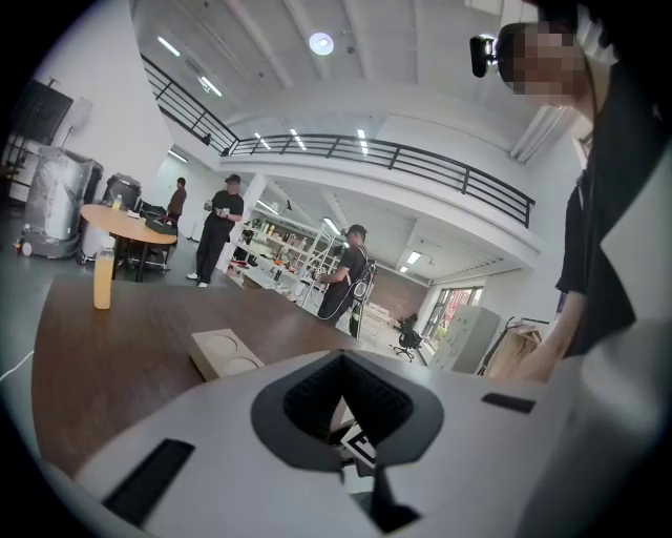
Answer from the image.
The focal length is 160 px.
Camera distance of the box at (x=227, y=353)?
(A) 1.0 feet
(B) 0.7 feet
Answer:
(A) 1.0 feet
If I drew a straight line from the box at (x=227, y=353) to the spot at pixel (x=365, y=154), how long would it be?
(A) 10.6 feet
(B) 6.0 feet
(C) 1.9 feet
(D) 3.3 feet
Answer:
(A) 10.6 feet
Camera distance of the spot at pixel (x=322, y=343)?
(A) 1.5 feet
(B) 2.4 feet
Answer:
(B) 2.4 feet
Looking at this photo, would you say the spot at pixel (x=400, y=135) is nearer to the camera than the spot at pixel (x=468, y=334)?
(A) Yes
(B) No
Answer:
(B) No
Compare the depth of the spot at pixel (x=365, y=154) and the spot at pixel (x=233, y=203). Which is farther?
(A) the spot at pixel (x=233, y=203)
(B) the spot at pixel (x=365, y=154)
Answer:
(B) the spot at pixel (x=365, y=154)
Taking 15 feet as the threshold, is the spot at pixel (x=369, y=164) beyond it from the camera?
(A) Yes
(B) No
Answer:
(B) No
Please tell me the depth of the spot at pixel (x=335, y=141) as seen from the camera.
(A) 8.8 feet
(B) 4.6 feet
Answer:
(A) 8.8 feet
